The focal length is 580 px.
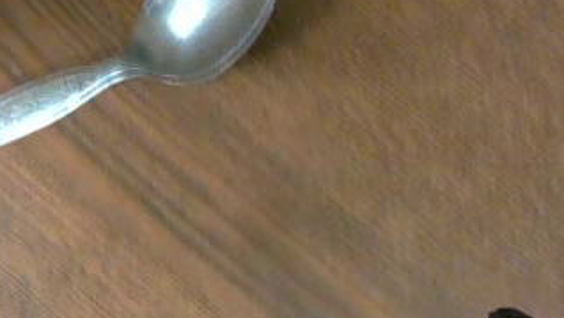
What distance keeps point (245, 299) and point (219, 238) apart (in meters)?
0.018

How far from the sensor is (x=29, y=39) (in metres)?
0.152

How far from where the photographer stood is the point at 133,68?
0.510 ft

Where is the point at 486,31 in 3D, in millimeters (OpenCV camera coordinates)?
(57, -36, 168)

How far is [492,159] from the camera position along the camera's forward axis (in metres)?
0.166

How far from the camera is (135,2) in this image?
0.513 ft

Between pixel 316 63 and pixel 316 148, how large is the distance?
24mm

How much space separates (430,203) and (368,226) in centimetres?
1.8

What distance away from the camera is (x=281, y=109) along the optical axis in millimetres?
160

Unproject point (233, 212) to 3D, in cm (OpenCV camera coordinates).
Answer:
(-1.4, 1.4, 15.8)

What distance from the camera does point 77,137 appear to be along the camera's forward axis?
0.503ft

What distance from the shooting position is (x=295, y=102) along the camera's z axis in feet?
0.527

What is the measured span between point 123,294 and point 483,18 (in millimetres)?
126

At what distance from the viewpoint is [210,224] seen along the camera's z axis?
0.157 meters

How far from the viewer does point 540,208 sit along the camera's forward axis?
0.550ft

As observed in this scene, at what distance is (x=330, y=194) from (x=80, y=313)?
0.247ft

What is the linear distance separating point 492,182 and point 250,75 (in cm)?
7.2

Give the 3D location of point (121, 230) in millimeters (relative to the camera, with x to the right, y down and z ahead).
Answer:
(-44, 19, 154)
